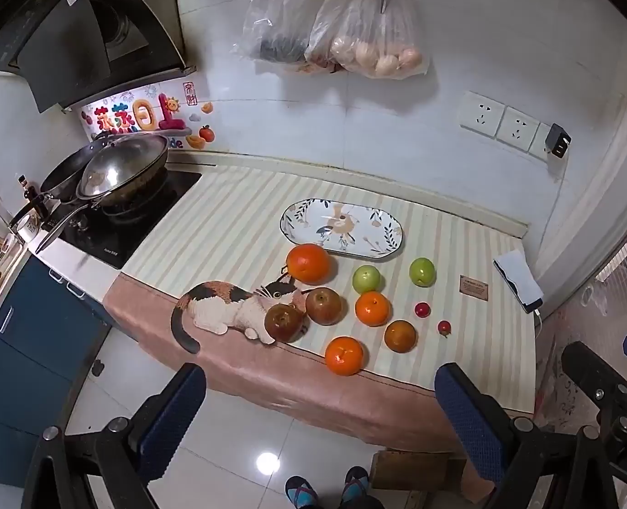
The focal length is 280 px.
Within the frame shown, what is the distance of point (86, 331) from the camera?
1106 mm

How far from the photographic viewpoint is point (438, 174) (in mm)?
643

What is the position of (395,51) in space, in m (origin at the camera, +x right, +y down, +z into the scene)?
(0.146, -0.379, 0.399)

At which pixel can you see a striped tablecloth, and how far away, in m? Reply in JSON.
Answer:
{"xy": [234, 229], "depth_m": 0.663}

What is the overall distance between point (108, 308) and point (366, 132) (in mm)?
755

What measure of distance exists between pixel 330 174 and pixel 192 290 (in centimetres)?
47.2

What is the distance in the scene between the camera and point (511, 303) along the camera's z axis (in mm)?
513

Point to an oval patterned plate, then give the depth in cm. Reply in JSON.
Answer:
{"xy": [376, 252], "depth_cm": 59.8}

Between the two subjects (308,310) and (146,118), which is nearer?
(308,310)

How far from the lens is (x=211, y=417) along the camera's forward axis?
1.03 meters

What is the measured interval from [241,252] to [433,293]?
0.42 meters

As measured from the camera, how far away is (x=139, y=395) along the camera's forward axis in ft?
3.51

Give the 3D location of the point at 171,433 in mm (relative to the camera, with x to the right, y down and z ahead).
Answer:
(-52, 63, 76)

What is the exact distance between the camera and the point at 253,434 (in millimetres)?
990

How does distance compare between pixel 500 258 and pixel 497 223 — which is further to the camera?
pixel 497 223

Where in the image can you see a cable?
(538,319)

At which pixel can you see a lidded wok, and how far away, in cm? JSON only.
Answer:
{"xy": [122, 167], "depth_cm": 59.8}

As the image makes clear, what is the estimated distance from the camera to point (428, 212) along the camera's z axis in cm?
69.8

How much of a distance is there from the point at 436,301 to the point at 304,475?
0.92 m

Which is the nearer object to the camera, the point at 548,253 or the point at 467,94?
the point at 467,94

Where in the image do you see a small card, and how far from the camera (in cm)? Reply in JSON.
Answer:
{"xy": [473, 286], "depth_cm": 54.5}

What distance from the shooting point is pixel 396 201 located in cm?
72.3
